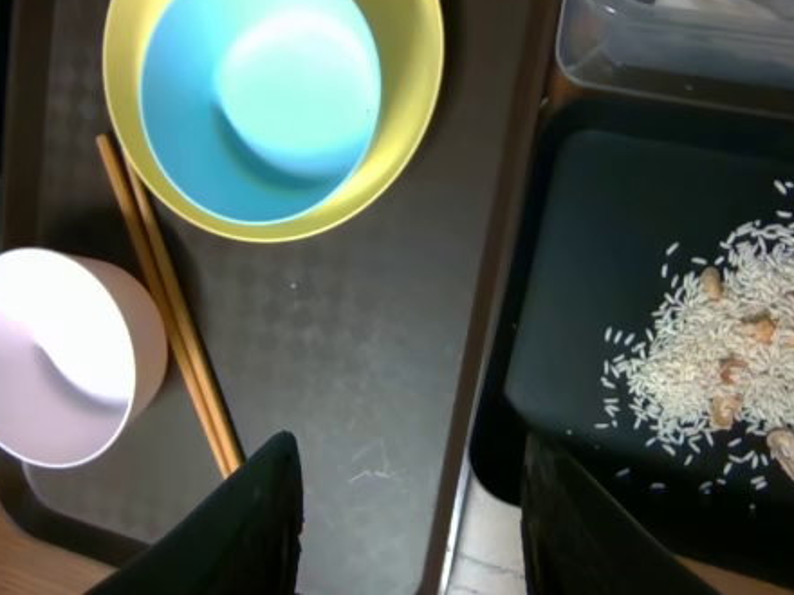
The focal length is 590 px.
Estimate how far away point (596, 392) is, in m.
0.292
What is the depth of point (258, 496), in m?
0.071
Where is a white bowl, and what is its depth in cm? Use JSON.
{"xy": [58, 330], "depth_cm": 35.9}
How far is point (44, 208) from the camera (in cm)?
35.5
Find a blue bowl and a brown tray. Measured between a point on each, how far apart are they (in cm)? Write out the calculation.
Blue bowl: pixel (262, 71), depth ≈ 30.9 cm
Brown tray: pixel (331, 314), depth ≈ 31.9 cm
Difference in the image plane ≈ 13.4 cm
Depth difference = 31.9 - 30.9 = 1.0 cm
Distance = sqrt(difference in the image plane^2 + depth difference^2) = sqrt(13.4^2 + 1.0^2) = 13.4 cm
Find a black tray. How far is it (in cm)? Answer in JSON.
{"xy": [655, 172], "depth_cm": 27.4}
